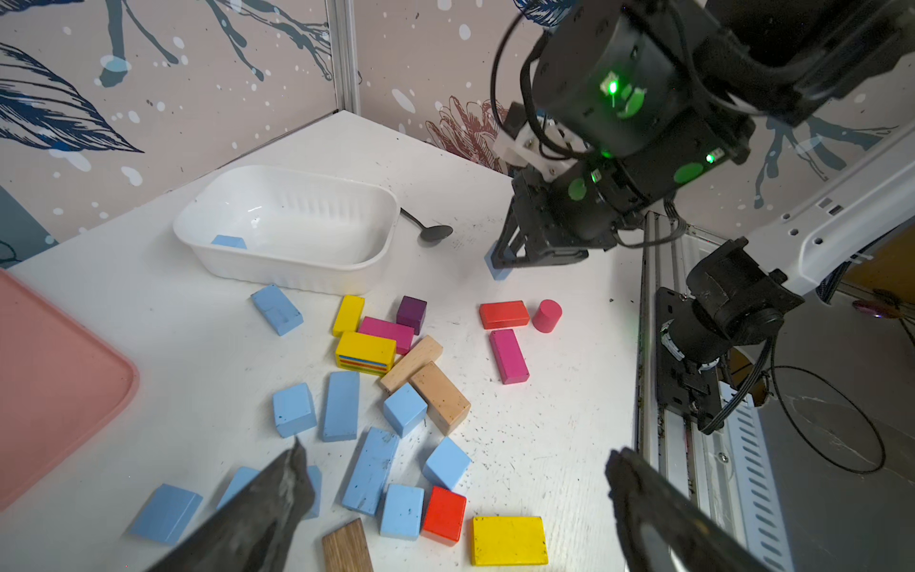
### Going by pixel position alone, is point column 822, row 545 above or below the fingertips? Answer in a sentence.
Point column 822, row 545 appears below the fingertips in the picture.

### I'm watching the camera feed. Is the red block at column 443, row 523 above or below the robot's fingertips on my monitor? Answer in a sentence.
In the frame, the red block at column 443, row 523 is below the robot's fingertips.

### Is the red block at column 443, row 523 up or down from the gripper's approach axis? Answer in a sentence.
In the tool frame, the vertical direction toward the red block at column 443, row 523 is down.

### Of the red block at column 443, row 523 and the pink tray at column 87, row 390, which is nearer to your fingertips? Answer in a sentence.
Of the red block at column 443, row 523 and the pink tray at column 87, row 390, the one closer to the gripper's fingertips is the red block.

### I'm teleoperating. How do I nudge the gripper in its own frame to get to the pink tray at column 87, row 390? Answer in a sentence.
Using the gripper's own axes, the move from the fingertips to the pink tray at column 87, row 390 is 339 mm to the left, 131 mm down and 158 mm forward.

